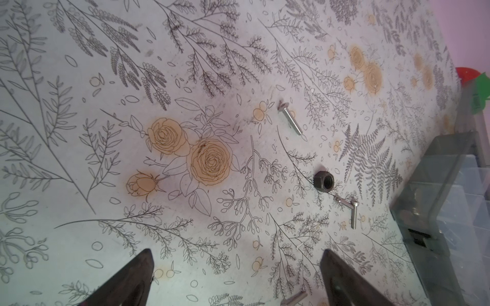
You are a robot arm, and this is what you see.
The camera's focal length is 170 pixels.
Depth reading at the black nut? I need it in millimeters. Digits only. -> 203
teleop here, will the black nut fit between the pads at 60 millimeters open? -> Yes
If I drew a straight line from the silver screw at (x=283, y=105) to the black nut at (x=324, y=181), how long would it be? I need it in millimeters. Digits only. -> 97
